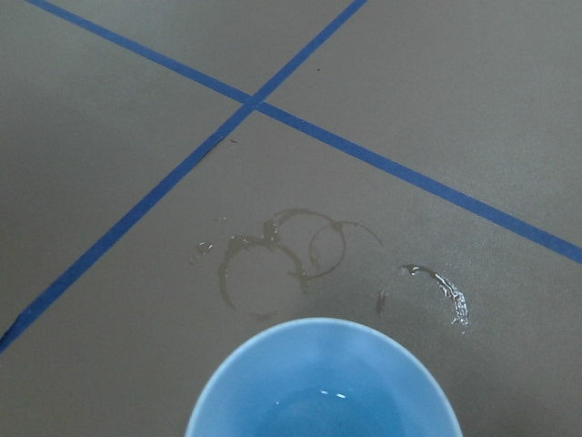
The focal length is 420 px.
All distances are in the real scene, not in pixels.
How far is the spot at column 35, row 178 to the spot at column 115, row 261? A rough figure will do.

9 cm

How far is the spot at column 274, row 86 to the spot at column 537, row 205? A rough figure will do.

20 cm

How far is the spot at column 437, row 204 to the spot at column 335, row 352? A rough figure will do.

14 cm

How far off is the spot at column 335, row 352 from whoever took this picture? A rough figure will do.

16 cm

